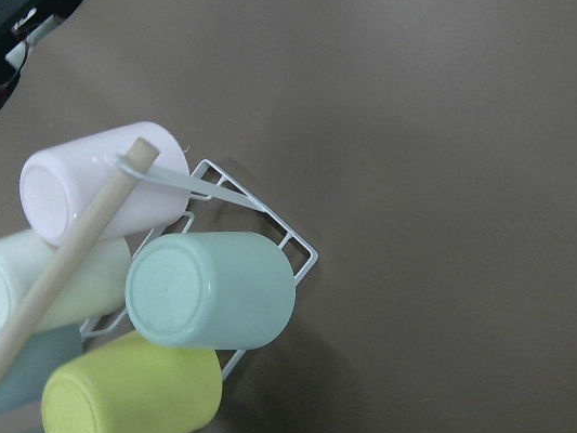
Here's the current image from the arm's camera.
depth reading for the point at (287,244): 16.2 inches.
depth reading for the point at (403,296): 14.7 inches.
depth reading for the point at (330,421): 15.1 inches.
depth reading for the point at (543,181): 13.6 inches.
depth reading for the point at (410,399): 14.3 inches.
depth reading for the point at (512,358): 13.4 inches.
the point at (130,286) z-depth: 10.7 inches.
